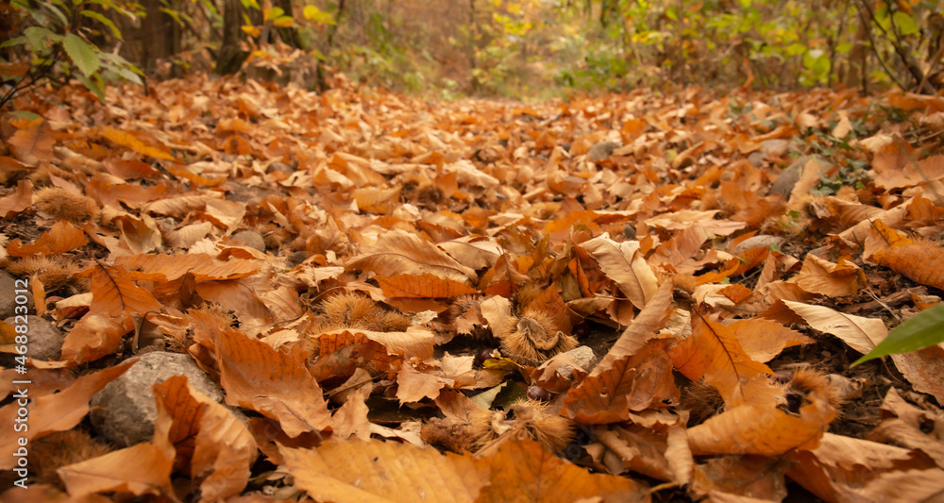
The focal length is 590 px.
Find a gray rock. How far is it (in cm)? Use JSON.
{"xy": [137, 396], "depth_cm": 35.6}
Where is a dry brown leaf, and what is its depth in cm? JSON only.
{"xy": [764, 423], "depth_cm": 32.3}
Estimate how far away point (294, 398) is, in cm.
39.3
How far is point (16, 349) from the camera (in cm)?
40.2
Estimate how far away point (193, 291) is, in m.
0.524
